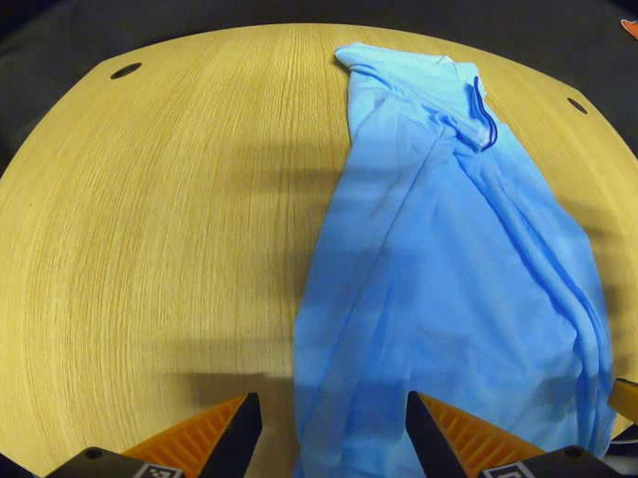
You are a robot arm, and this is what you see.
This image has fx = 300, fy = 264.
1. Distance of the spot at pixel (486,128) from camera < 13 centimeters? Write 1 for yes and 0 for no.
0
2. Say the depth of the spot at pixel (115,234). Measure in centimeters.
20.5 centimeters
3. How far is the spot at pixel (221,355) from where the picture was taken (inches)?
6.5 inches
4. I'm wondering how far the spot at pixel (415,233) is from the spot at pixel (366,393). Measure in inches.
4.9 inches
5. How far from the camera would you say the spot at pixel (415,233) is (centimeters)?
19.8 centimeters
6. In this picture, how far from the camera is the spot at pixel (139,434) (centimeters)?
13.2 centimeters
